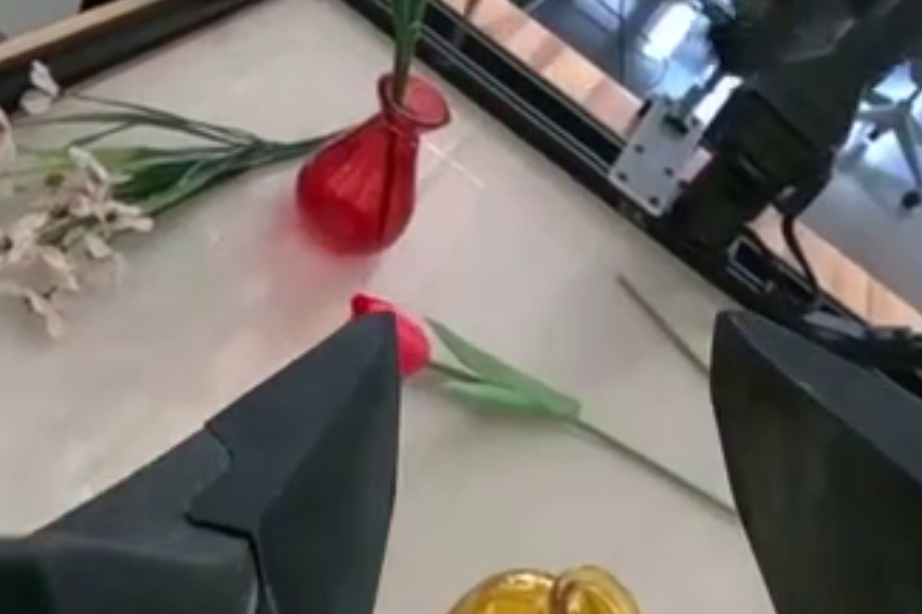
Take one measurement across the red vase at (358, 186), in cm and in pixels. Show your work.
Physical size ≈ 10.9 cm
Endpoints: (328, 248), (414, 76)
Size in the image = √((414 - 328)² + (248 - 76)²) = 192 px
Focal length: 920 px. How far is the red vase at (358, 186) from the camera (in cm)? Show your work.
Distance = focal length × physical size / size in the image = 920 × 10.9 / 192 = 52.2 cm
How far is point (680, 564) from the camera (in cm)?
50.3
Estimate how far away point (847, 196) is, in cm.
328.9
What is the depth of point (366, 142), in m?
0.509
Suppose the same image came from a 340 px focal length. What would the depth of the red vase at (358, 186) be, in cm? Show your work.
Distance = focal length × physical size / size in the image = 340 × 10.9 / 192 = 19.3 cm
